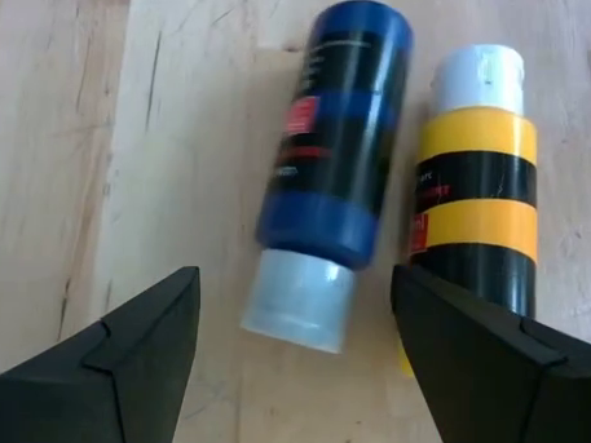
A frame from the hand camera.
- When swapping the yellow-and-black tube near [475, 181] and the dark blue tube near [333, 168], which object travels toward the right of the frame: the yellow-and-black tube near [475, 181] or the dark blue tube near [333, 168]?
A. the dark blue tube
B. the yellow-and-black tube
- A. the dark blue tube
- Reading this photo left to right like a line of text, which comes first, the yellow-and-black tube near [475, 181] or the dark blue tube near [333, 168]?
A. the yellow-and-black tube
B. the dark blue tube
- B. the dark blue tube
